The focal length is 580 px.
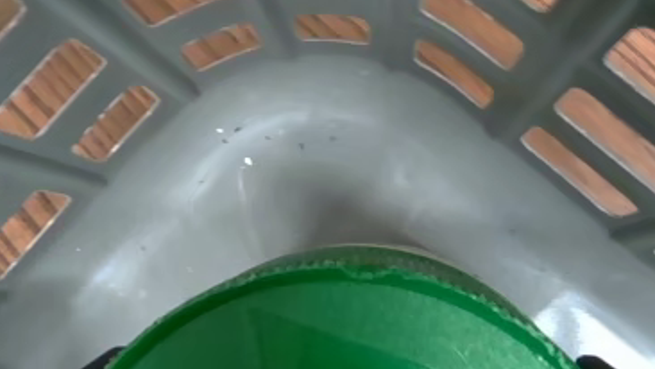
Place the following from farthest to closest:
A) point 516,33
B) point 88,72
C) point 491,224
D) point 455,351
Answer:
point 491,224 > point 88,72 > point 516,33 > point 455,351

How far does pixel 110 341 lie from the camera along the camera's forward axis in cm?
15.1

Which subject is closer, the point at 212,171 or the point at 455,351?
the point at 455,351

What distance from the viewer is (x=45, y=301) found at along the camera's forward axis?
150mm

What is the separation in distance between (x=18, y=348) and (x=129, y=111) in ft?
0.236

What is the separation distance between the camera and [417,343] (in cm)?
6.2

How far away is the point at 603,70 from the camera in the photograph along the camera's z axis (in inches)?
3.20

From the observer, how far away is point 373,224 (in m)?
0.145

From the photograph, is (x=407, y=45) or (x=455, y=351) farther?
(x=407, y=45)

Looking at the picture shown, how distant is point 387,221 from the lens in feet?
0.476

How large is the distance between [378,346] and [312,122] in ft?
0.300

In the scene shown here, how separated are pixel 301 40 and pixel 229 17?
0.78 inches

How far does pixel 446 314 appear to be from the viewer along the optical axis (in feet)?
0.206

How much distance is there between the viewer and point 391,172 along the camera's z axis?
0.145m

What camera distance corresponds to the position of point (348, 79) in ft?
0.462

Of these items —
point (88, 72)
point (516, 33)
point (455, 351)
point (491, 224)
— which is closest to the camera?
point (455, 351)

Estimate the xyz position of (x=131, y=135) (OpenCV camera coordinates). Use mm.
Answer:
(-45, -11, 135)

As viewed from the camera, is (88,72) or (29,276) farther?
(29,276)

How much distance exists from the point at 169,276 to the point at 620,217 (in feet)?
0.354

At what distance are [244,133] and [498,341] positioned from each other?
0.099 m

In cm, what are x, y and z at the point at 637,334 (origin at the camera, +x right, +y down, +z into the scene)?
(7.2, 3.5, 13.1)

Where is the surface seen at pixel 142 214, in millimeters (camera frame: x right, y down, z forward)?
(-47, 7, 149)
